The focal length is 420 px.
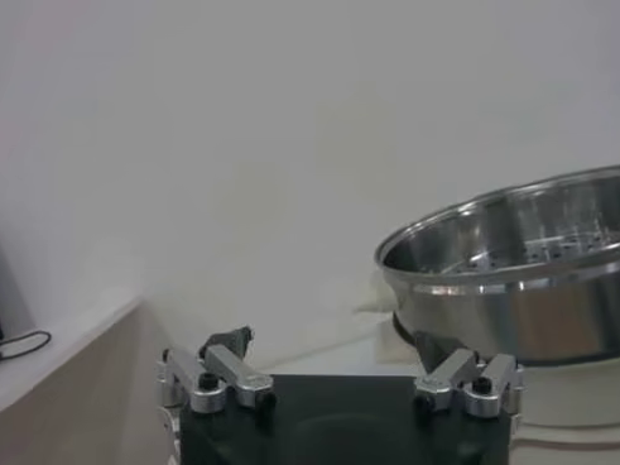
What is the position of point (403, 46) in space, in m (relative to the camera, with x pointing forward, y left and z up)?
(0.651, -0.148, 0.293)

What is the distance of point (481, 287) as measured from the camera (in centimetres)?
29.7

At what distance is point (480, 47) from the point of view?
2.103ft

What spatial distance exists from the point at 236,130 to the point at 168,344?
1.354 ft

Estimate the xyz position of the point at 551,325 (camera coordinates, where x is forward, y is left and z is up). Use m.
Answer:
(0.282, -0.167, -0.064)

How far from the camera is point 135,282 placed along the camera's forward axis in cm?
75.6

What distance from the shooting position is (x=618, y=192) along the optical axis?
44.8 centimetres

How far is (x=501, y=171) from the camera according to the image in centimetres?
67.3

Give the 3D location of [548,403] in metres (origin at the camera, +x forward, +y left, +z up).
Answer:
(0.302, -0.177, -0.127)

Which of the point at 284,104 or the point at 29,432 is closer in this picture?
the point at 284,104

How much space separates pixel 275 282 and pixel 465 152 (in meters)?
0.390

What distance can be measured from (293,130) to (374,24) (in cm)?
20.8

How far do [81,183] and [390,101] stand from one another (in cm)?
54.6

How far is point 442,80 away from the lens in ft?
2.151

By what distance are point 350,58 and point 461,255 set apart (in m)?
0.365

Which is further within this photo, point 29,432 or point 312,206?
point 29,432

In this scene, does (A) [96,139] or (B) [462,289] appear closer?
(B) [462,289]

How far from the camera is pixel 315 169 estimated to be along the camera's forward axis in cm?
70.0

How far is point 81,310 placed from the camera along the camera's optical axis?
0.766m

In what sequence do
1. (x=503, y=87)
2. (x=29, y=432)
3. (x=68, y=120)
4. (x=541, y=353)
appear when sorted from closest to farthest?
(x=541, y=353) → (x=503, y=87) → (x=68, y=120) → (x=29, y=432)

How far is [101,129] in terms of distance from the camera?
708mm

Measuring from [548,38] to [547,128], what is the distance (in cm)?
13.5

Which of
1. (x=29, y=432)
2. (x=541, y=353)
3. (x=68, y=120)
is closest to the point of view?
(x=541, y=353)
